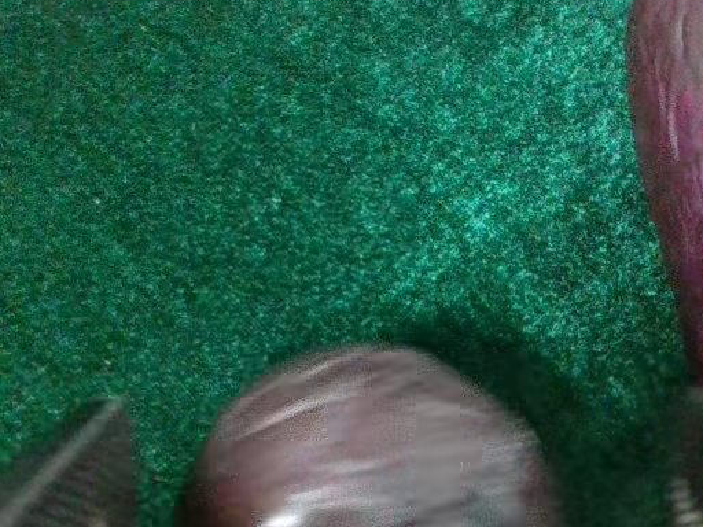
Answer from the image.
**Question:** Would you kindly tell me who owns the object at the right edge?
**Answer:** Sorry, I can't tell from the photo.

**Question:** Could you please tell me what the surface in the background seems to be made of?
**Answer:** It seems to be made of a short-pile, felt-like or carpet-like fabric.

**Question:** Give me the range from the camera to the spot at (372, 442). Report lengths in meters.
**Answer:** 0.118 m

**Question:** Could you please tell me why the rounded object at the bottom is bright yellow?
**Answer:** It's actually brownish-purple, not yellow.

